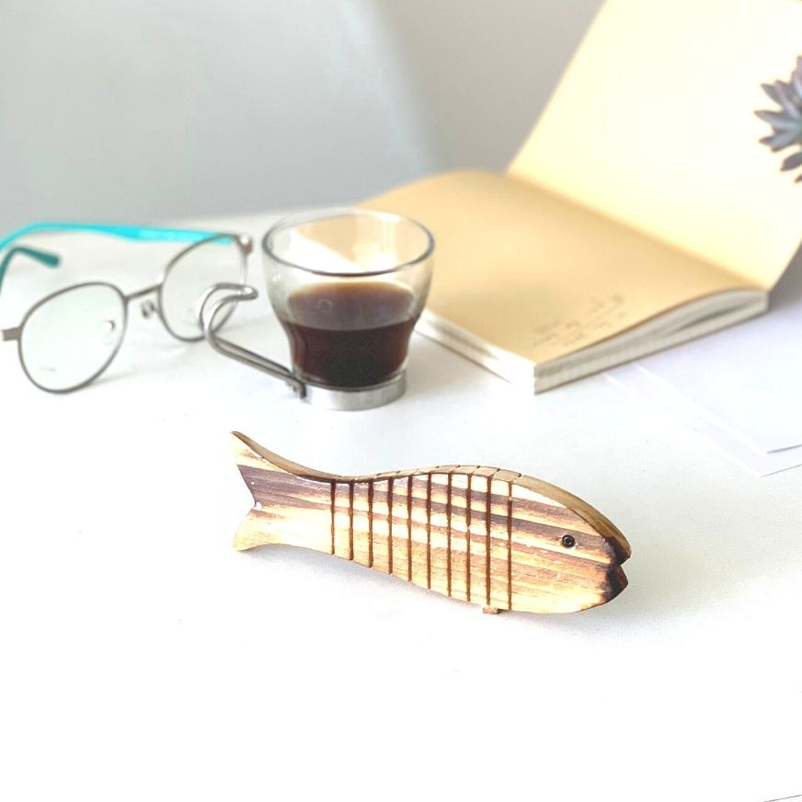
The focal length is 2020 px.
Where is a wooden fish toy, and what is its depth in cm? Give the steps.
Position in the image: (442, 532)
Edge pixels: (251, 493), (627, 558)
Span in pixels = √((627 - 251)² + (558 - 493)²) = 382 px
Physical span ≈ 12.5 cm
Distance = focal length × physical span / span in pixels = 2020 × 12.5 / 382 = 66.1 cm
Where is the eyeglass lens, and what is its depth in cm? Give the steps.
Position in the image: (73, 336)
Edge pixels: (31, 380), (117, 292)
Span in pixels = √((117 - 31)² + (380 - 292)²) = 123 px
Physical span ≈ 4.9 cm
Distance = focal length × physical span / span in pixels = 2020 × 4.9 / 123 = 80.5 cm
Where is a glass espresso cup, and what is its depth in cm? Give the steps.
Position in the image: (338, 303)
Edge pixels: (291, 384), (390, 213)
Span in pixels = √((390 - 291)² + (384 - 213)²) = 198 px
Physical span ≈ 7.5 cm
Distance = focal length × physical span / span in pixels = 2020 × 7.5 / 198 = 76.5 cm
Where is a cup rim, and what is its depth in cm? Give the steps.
Position in the image: (332, 215)
Edge pixels: (262, 237), (433, 244)
Span in pixels = √((433 - 262)² + (244 - 237)²) = 171 px
Physical span ≈ 7.1 cm
Distance = focal length × physical span / span in pixels = 2020 × 7.1 / 171 = 83.9 cm
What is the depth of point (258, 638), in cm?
65.6
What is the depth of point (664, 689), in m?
0.64
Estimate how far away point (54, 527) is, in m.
0.70
